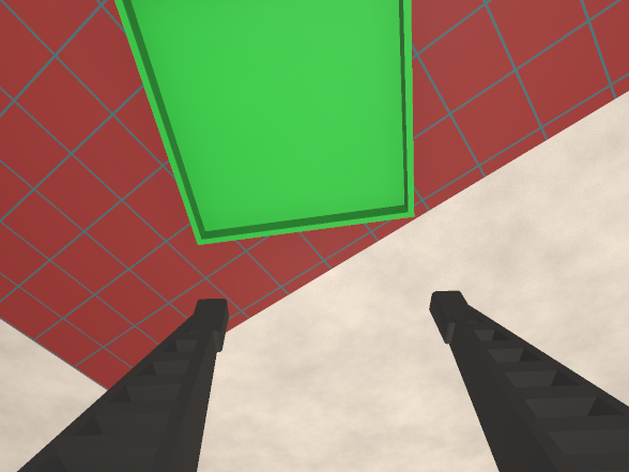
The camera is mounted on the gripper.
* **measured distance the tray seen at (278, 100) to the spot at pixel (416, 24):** 3.0 inches
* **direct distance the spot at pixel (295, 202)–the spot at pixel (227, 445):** 10.1 inches
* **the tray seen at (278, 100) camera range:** 8.0 inches
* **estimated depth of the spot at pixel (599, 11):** 7.4 inches
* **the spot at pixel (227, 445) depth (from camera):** 14.1 inches
